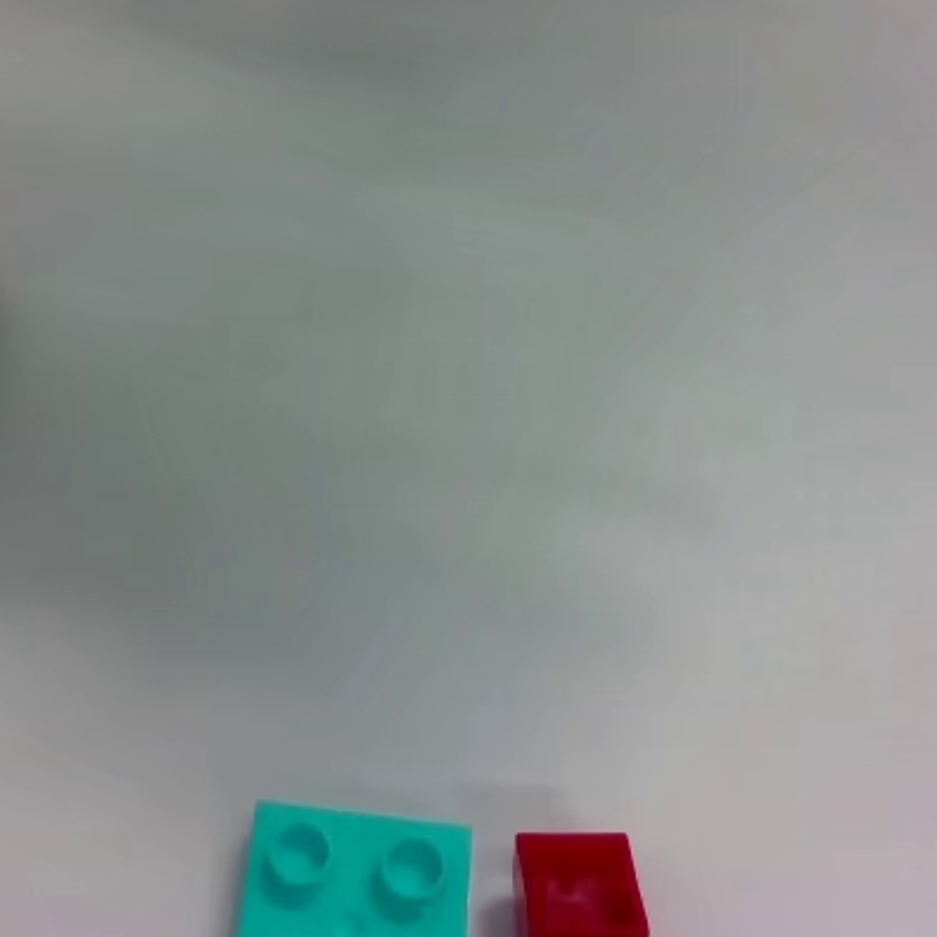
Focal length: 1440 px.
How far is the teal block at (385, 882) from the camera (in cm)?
20.0
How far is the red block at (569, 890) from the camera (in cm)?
19.0
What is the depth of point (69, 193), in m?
0.290
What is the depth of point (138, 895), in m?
0.210
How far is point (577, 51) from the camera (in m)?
0.306
